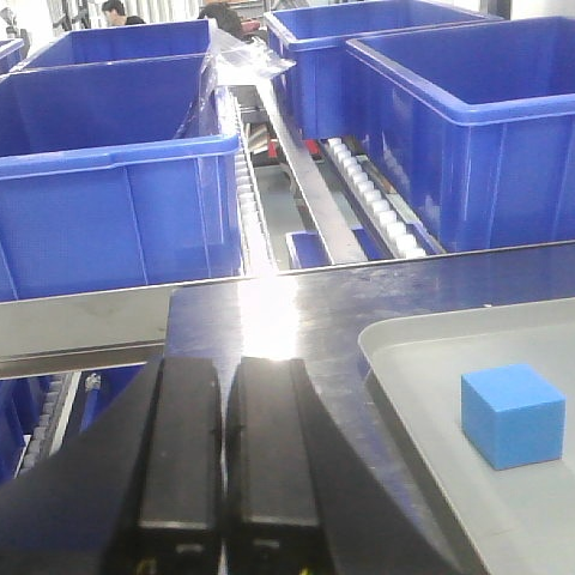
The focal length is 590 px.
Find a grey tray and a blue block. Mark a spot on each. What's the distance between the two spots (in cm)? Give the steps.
Grey tray: at (531, 520), depth ≈ 27.8 cm
Blue block: at (513, 410), depth ≈ 29.1 cm
Offset in the image plane ≈ 4.8 cm
Depth offset = 29.1 - 27.8 = 1.3 cm
Distance = √(offset in the image plane² + depth offset²) = √(4.8² + 1.3²) = 5.0 cm
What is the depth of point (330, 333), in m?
0.461
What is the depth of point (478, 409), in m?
0.309
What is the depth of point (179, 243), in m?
0.594
